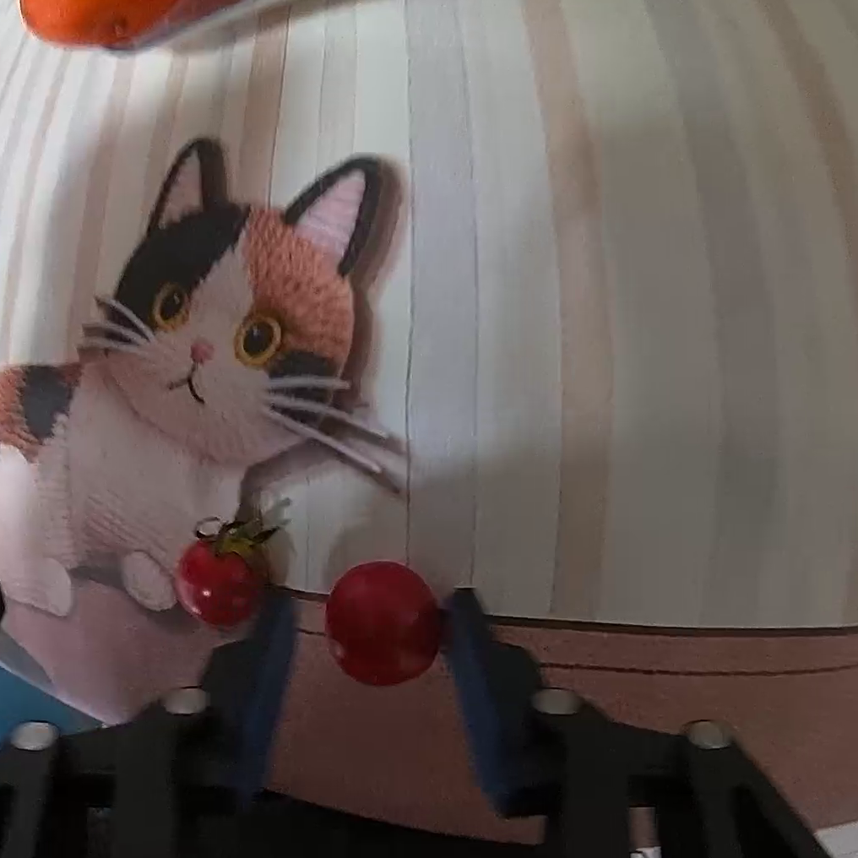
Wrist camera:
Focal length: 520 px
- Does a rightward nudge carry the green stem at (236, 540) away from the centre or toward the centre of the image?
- Toward the centre
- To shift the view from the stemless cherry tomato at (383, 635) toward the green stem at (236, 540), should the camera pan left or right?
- Left
